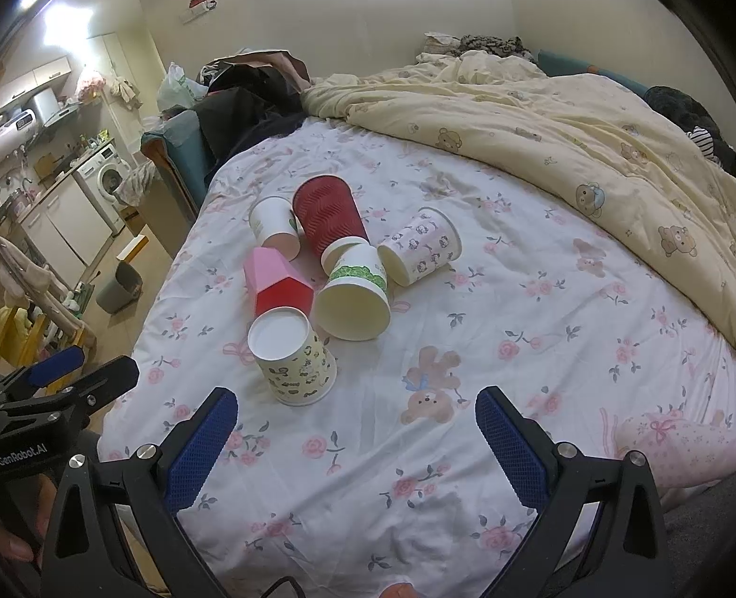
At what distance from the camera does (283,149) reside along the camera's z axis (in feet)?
2.11

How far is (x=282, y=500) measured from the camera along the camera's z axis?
18.2 cm

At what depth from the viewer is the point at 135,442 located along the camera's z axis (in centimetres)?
20.5

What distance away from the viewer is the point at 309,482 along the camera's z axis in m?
0.19

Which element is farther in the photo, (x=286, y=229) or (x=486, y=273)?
(x=286, y=229)

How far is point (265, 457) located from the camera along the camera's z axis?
21.4 cm

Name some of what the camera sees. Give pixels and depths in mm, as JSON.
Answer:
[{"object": "pink faceted cup", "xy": [278, 286], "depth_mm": 273}, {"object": "green-banded paper cup", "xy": [356, 295], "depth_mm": 253}, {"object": "cream patterned cup", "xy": [292, 359], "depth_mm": 212}, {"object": "dark red ribbed cup", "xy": [328, 212], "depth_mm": 334}, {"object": "white cup", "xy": [273, 222], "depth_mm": 353}, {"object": "pink-print cup", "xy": [422, 253], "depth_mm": 288}]

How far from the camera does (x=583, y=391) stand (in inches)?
7.74

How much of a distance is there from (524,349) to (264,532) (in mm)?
277

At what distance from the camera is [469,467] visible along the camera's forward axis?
7.16 inches

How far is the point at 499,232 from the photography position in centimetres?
35.2

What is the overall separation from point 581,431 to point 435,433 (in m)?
0.13

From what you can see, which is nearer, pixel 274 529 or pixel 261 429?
pixel 274 529

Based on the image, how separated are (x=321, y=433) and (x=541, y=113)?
2.663 ft

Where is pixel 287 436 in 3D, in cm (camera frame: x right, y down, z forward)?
(-7.0, 12.1, 22.9)

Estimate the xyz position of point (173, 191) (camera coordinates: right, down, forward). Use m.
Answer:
(-0.451, -0.257, 0.535)

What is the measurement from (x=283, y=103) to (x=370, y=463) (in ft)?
4.14
